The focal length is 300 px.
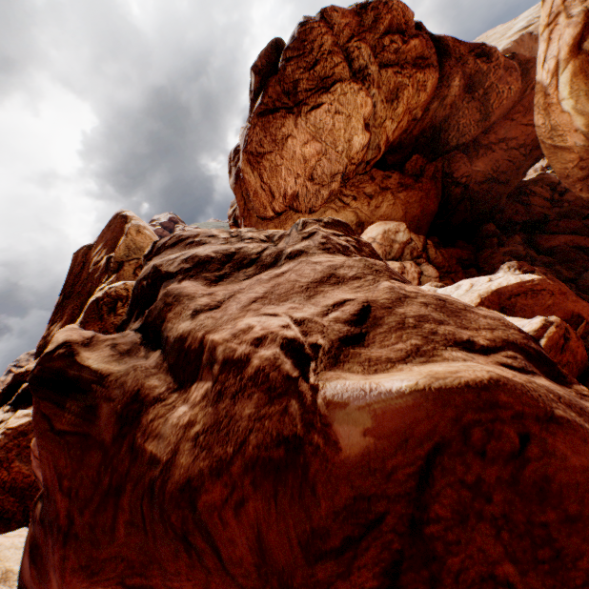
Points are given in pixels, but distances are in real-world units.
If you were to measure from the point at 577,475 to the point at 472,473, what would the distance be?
5.05 feet

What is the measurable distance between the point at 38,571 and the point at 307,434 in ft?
30.1

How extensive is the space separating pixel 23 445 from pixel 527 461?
67.6 feet

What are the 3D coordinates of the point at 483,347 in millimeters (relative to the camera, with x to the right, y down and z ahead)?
(4036, 1127, 6500)

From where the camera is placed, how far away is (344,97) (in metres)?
25.1

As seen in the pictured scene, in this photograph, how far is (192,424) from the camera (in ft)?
20.7

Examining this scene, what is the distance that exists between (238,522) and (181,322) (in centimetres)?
502

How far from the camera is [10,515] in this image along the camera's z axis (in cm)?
1448

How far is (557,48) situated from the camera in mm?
15811

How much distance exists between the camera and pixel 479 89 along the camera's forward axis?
28.5m

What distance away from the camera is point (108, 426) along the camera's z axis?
7.61 m

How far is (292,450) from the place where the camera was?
16.6 ft

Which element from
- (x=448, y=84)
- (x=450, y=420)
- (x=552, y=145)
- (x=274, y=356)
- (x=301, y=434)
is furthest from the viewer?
(x=448, y=84)

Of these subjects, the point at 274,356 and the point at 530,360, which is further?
the point at 530,360

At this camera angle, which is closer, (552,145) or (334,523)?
(334,523)

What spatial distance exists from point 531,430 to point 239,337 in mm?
5380

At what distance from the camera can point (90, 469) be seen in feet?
25.0

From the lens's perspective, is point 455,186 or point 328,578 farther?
point 455,186

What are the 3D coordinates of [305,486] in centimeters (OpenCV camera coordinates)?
(17, 306, 488)

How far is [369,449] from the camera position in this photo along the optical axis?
4.75 meters

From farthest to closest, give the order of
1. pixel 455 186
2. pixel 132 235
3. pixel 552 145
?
pixel 455 186
pixel 132 235
pixel 552 145

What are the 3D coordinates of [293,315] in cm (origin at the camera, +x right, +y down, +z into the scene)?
(-4, 49, 702)

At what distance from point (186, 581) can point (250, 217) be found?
1251 inches
